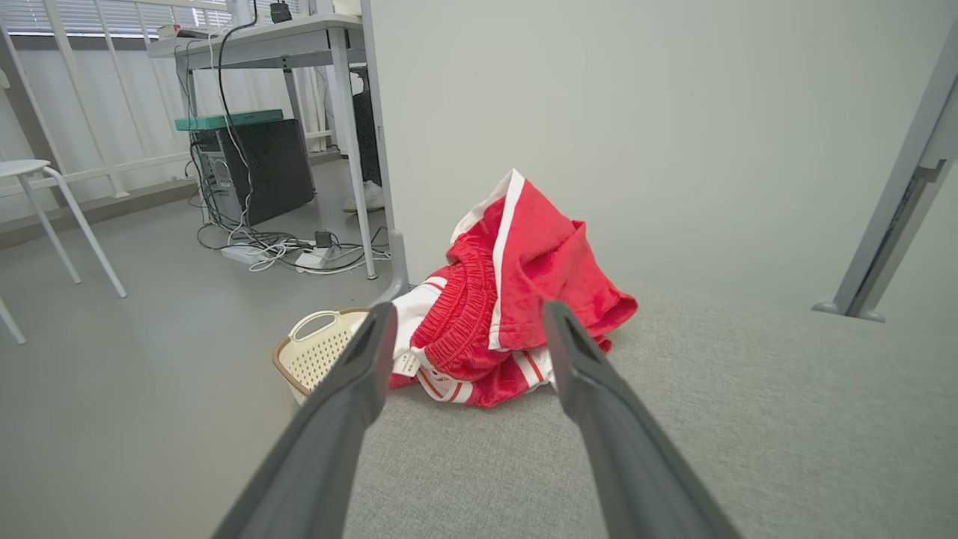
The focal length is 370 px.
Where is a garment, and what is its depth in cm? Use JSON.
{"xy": [520, 259], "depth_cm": 26.7}
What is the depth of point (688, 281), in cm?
73.7
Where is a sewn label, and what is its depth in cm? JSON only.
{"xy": [407, 364], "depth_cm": 27.4}
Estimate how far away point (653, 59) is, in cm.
60.6
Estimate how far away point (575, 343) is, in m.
0.09
